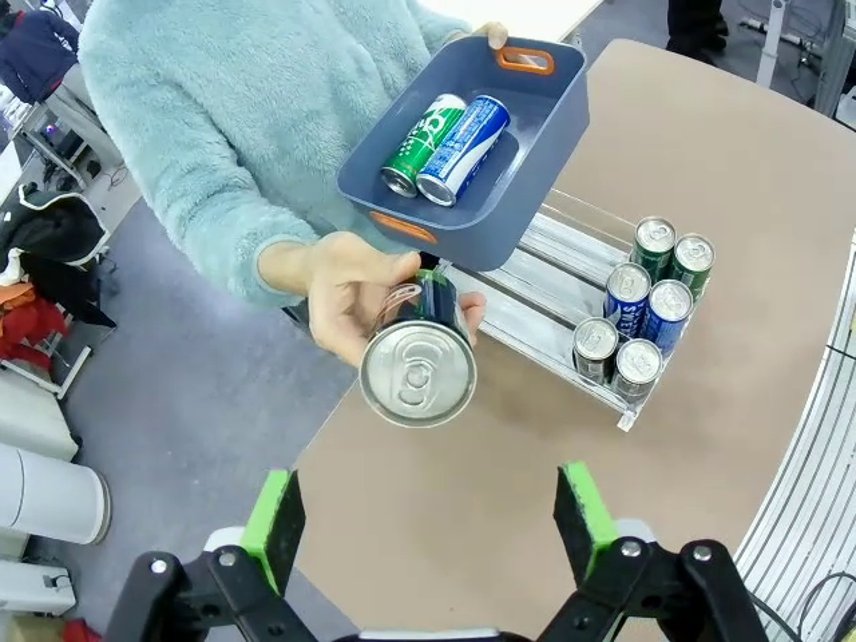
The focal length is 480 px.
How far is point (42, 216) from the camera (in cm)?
167.6
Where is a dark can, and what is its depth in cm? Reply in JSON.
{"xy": [595, 335], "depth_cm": 52.4}
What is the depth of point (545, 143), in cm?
43.9
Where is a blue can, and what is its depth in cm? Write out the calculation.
Position in the image: (444, 179)
Edge pixels: (446, 137), (481, 163)
Span in pixels = sqrt((481 - 446)^2 + (163 - 137)^2) = 44 px
Physical span ≈ 4.7 cm
Depth = focal length * physical span / span in pixels = 480 * 4.7 / 44 = 51.3 cm
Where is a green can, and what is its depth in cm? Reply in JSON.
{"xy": [399, 170], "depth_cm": 51.3}
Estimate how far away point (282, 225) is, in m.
0.433
